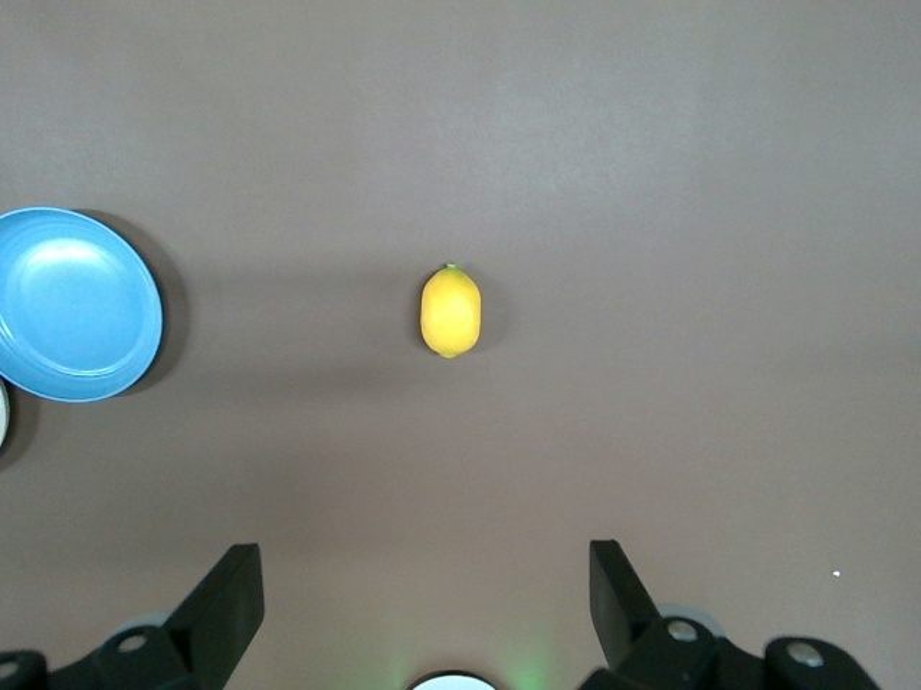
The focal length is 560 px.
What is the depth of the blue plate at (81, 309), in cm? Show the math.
Actual span ~ 19.1 cm
Edges: (81, 214), (81, 400)
Span in pixels = 400 - 214 = 186 px
Distance = focal length * actual span / span in pixels = 560 * 19.1 / 186 = 57.5 cm
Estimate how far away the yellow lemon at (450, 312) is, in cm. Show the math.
Actual span ~ 9.2 cm
Edges: (450, 263), (450, 357)
Span in pixels = 357 - 263 = 94 px
Distance = focal length * actual span / span in pixels = 560 * 9.2 / 94 = 54.8 cm
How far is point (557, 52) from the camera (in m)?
0.525
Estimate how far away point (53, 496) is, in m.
0.631
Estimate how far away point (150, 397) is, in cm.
60.4
